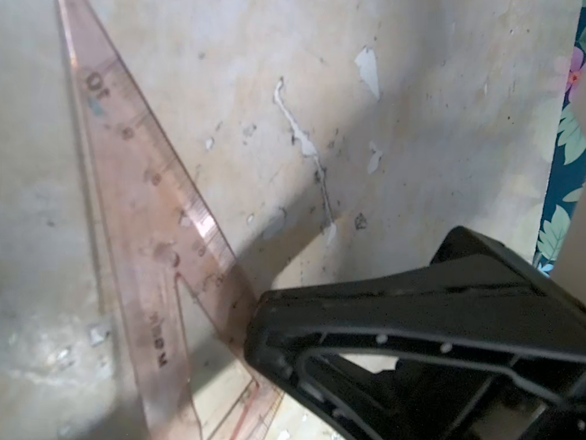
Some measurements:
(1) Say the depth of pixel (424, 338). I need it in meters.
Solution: 0.094 meters
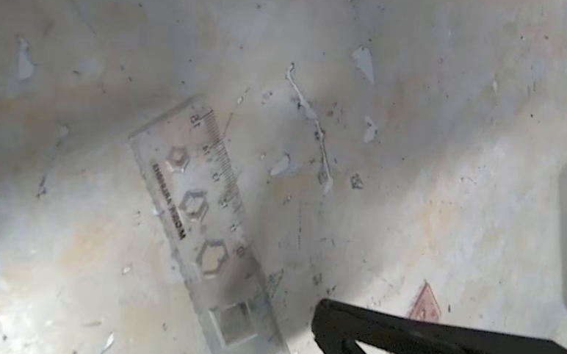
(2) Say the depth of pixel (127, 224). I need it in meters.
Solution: 0.148 meters
